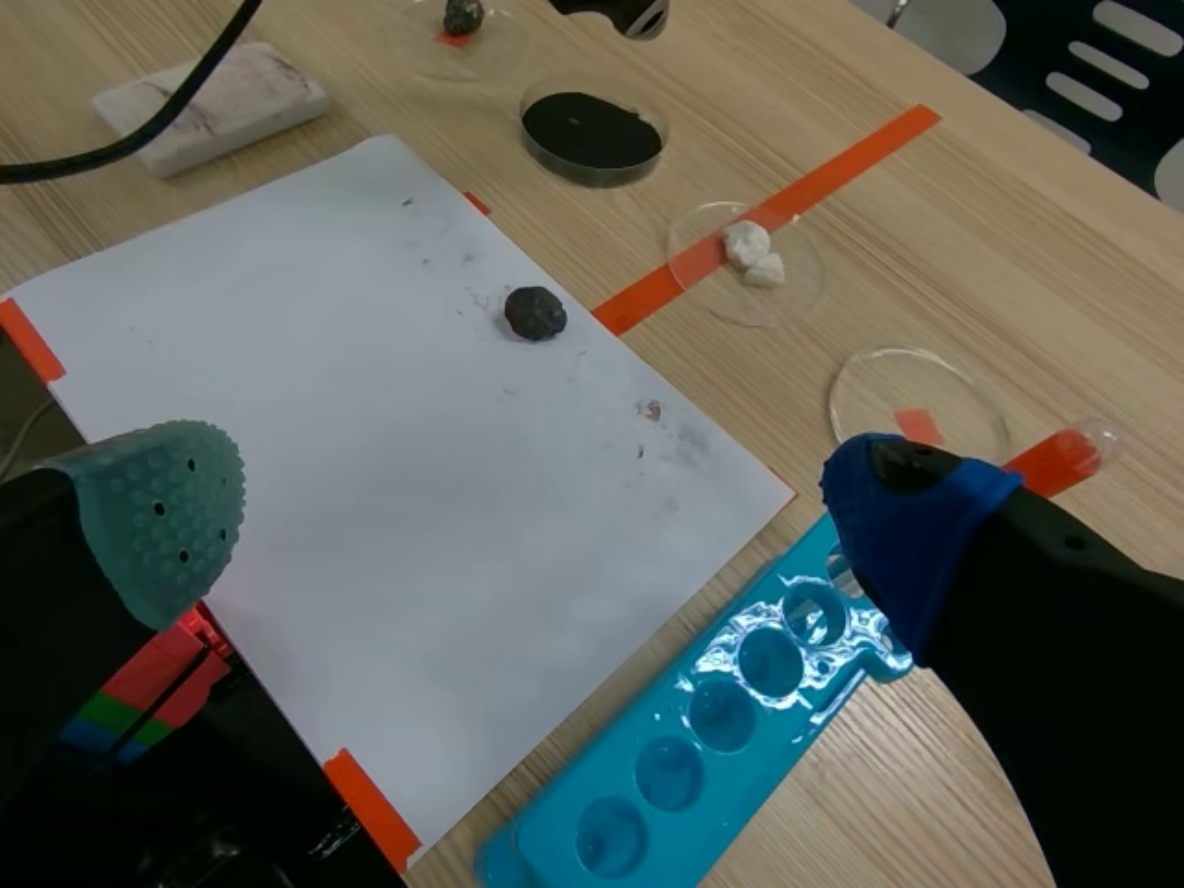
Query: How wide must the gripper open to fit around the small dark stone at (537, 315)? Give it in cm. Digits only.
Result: 2.6
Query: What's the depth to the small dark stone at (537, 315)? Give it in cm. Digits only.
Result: 34.4
